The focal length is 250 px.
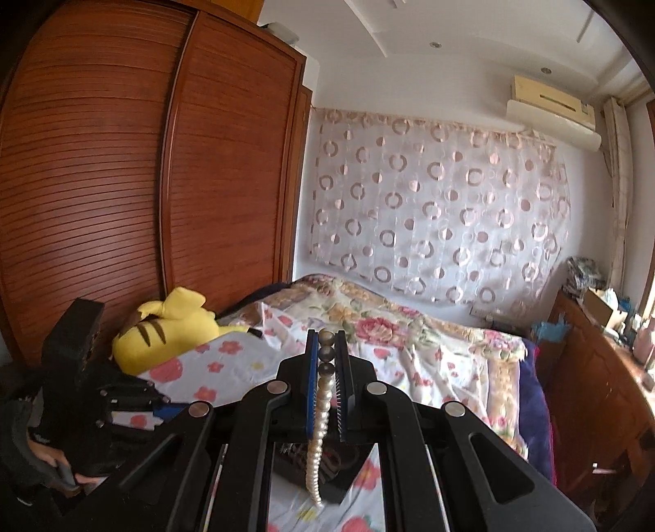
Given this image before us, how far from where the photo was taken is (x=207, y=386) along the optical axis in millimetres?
404

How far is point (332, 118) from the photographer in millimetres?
1970

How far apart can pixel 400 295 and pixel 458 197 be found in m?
0.961

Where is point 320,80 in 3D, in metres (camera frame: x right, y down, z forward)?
(-0.062, -1.900, 1.917)

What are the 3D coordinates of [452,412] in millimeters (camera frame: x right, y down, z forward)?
(39, 42, 63)

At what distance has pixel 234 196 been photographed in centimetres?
103.6

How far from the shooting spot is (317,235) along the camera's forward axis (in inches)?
92.83

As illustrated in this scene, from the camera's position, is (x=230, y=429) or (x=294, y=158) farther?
(x=294, y=158)

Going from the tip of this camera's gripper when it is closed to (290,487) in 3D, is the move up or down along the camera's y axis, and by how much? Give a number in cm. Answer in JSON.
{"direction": "down", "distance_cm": 24.9}

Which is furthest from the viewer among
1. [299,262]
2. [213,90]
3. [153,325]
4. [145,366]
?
[299,262]

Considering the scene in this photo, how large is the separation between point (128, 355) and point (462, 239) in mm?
2095

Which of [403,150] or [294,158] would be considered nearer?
[294,158]

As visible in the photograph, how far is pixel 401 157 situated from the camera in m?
1.806

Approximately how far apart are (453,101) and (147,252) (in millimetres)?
2233

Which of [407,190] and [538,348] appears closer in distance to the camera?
[538,348]

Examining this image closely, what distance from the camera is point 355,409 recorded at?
74 mm

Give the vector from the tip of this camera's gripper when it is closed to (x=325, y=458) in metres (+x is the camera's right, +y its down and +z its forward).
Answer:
(-0.003, 0.213, 0.150)

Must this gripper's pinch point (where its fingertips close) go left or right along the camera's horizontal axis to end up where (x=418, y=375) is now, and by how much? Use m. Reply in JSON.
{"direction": "right", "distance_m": 0.335}

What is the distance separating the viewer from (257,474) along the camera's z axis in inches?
1.73

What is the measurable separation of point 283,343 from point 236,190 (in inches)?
27.33

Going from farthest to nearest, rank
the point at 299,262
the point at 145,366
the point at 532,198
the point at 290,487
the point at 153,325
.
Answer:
the point at 299,262 → the point at 532,198 → the point at 153,325 → the point at 145,366 → the point at 290,487

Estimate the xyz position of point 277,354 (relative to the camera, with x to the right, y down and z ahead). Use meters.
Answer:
(-0.107, 0.172, 0.529)

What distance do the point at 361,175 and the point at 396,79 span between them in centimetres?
96.8

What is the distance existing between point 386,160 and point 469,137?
0.725 m

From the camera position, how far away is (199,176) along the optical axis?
2.745 feet

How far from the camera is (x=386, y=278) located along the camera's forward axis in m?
2.146

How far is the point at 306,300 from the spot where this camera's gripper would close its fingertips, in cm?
115.7
